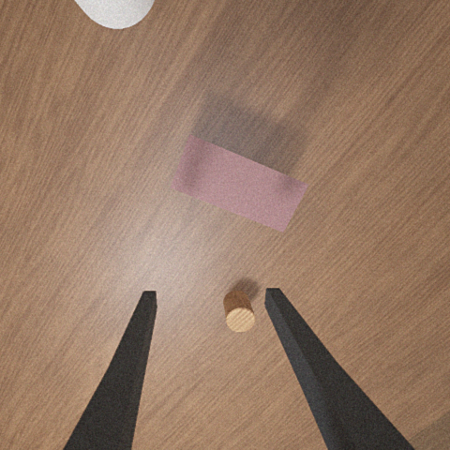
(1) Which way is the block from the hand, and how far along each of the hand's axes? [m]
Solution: 0.03 m to the right, 0.05 m up, 0.07 m forward
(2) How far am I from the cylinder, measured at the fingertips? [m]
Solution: 0.13 m
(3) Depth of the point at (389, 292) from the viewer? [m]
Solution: 0.28 m
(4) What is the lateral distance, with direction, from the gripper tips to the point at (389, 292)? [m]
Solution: 0.22 m to the right
